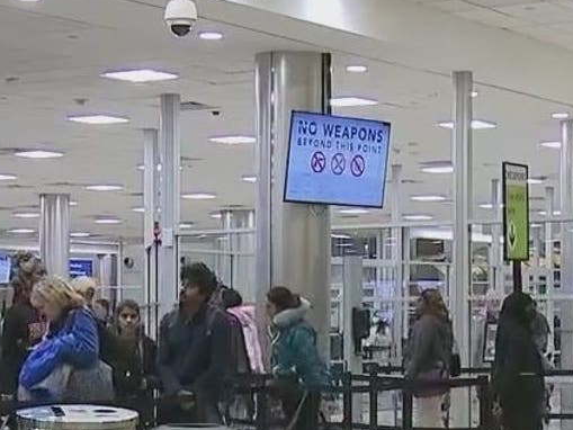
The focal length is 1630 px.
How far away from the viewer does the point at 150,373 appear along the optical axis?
14186 millimetres

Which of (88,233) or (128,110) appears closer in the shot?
(128,110)

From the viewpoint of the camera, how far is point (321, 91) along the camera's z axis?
14300 mm

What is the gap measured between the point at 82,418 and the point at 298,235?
254 inches

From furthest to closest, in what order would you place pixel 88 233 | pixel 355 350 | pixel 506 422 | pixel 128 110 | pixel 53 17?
1. pixel 88 233
2. pixel 128 110
3. pixel 355 350
4. pixel 53 17
5. pixel 506 422

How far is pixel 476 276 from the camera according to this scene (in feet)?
59.0

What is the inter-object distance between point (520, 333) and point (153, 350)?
4511 millimetres

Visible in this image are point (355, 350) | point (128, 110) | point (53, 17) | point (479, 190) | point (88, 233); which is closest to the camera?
point (53, 17)

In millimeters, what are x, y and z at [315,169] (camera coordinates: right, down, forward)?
(231, -360, 12831)

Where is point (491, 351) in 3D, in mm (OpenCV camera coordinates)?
(2105, 1408, 16627)

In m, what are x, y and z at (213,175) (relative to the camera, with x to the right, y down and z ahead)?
(-1.21, -0.66, 27.09)

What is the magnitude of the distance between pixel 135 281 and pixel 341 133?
23.6 meters

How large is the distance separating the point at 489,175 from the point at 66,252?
10431mm

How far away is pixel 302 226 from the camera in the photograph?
13.9m

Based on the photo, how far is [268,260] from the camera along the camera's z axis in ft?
45.8

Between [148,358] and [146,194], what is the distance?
11.5 feet

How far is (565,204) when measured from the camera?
19.2 metres

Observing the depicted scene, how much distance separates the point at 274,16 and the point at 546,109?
20.3 feet

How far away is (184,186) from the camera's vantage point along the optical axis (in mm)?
28935

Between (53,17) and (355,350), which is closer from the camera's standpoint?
(53,17)

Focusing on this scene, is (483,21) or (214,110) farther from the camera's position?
(214,110)

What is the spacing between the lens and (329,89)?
46.9 feet

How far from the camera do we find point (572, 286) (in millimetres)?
18299
